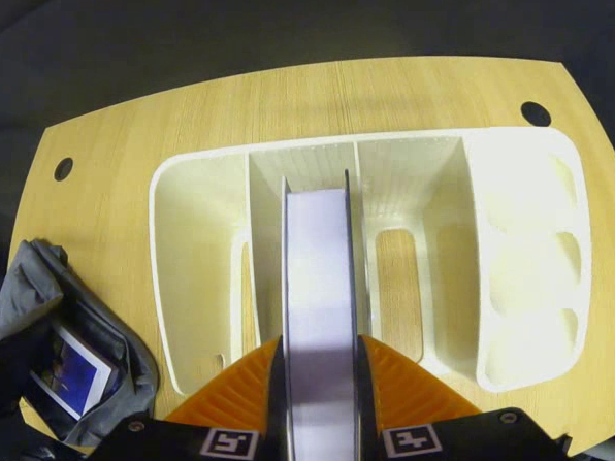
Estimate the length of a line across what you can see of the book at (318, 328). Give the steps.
Real span ≈ 3.3 cm
Opposite edges: (281, 329), (355, 328)
Span in the image = √((355 − 281)² + (329 − 328)²) = 74 px
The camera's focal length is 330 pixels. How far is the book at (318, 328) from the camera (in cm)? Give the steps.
Distance = focal length × real span ÷ span in the image = 330 × 3.3 ÷ 74 = 14.7 cm
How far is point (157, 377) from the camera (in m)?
0.370
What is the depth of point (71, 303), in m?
0.406
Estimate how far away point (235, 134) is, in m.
0.482
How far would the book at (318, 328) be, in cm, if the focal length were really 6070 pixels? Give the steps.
Distance = focal length × real span ÷ span in the image = 6070 × 3.3 ÷ 74 = 270.7 cm
